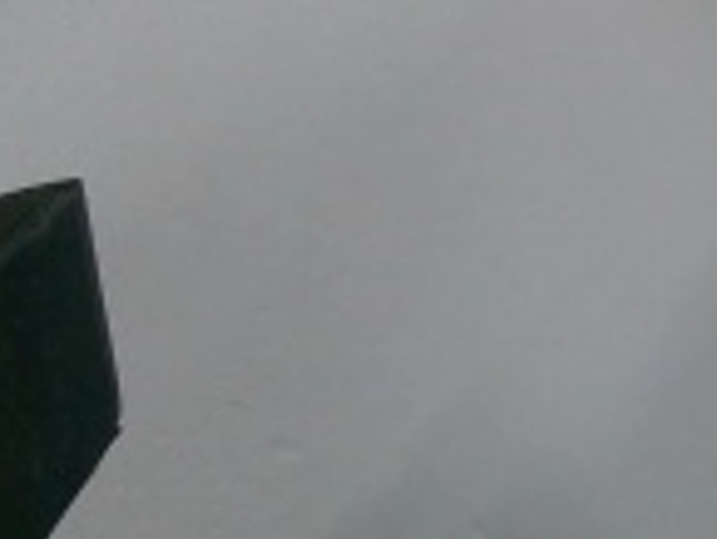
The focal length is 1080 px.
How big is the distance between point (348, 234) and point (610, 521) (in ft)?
0.191

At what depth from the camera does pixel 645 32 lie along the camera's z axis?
181 millimetres

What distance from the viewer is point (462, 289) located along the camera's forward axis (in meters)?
0.158

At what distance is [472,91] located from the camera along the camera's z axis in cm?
17.7

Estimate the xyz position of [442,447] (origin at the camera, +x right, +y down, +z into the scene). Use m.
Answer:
(0.012, 0.024, 0.146)

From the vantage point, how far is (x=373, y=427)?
14.8cm

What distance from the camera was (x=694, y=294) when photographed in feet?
0.502

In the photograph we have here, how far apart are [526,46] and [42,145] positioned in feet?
0.265

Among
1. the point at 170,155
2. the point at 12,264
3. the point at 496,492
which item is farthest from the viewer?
the point at 170,155

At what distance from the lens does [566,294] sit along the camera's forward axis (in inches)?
6.12

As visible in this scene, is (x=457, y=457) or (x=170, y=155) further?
(x=170, y=155)

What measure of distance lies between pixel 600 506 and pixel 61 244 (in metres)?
0.079

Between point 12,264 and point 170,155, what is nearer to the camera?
point 12,264

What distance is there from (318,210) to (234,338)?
0.025 m

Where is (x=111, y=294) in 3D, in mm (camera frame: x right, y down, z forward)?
(-35, 4, 164)

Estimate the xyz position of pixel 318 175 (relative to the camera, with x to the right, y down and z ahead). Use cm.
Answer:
(-0.6, -1.5, 17.2)

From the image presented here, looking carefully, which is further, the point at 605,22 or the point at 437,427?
the point at 605,22

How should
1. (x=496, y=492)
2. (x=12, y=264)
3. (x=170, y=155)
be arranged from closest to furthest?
(x=12, y=264) → (x=496, y=492) → (x=170, y=155)

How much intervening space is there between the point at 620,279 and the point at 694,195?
0.020 metres

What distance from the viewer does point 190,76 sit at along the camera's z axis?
0.607ft

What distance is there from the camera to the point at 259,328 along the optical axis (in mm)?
158

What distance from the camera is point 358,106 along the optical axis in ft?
0.584
